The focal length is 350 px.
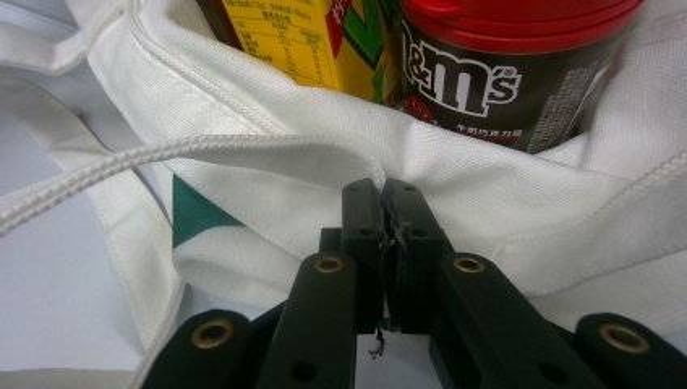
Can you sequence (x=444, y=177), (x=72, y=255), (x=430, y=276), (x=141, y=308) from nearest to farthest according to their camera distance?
(x=430, y=276) < (x=444, y=177) < (x=141, y=308) < (x=72, y=255)

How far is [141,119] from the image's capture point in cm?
10.6

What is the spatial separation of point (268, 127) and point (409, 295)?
0.182 ft

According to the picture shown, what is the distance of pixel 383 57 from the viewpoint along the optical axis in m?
0.128

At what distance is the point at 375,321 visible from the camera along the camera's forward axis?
8.1 cm

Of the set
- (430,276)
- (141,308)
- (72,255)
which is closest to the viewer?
(430,276)

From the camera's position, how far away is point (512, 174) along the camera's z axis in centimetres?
9.1

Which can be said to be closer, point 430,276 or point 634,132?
point 430,276

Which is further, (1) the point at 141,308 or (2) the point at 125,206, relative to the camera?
(2) the point at 125,206

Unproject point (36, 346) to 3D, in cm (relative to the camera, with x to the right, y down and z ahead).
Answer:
(-11.4, 5.6, 13.1)

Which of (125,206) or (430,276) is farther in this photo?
(125,206)

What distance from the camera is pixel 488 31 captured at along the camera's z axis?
0.286 feet

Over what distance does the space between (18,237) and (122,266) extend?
0.067 meters

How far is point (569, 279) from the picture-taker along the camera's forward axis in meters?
0.085

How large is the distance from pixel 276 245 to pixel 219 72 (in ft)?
0.161

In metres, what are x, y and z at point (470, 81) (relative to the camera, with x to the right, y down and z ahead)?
(0.037, -0.033, 0.101)

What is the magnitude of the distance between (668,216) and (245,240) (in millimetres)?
101

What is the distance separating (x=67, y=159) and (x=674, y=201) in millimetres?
251

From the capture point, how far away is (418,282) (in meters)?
0.075

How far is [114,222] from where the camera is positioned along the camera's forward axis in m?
0.149

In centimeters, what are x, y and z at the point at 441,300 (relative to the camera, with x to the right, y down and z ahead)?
(2.1, 2.2, 7.4)

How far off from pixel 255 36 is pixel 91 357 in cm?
12.7

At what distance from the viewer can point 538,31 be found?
84 mm
